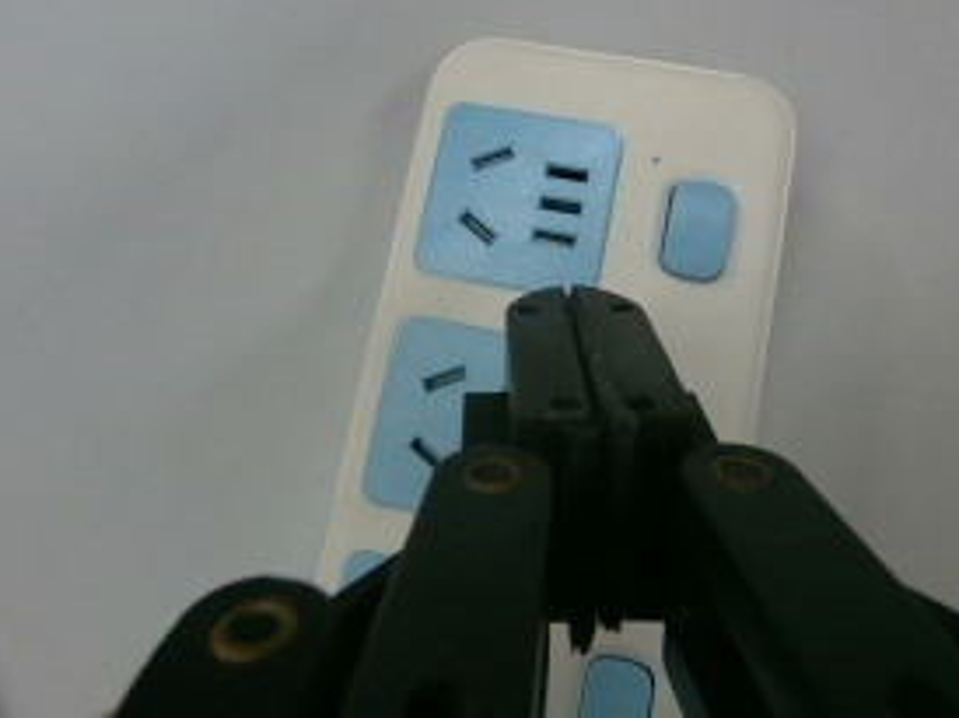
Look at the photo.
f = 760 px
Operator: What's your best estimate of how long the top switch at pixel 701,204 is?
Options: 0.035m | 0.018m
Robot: 0.018m
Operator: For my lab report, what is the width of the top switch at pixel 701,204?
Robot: 0.012m.
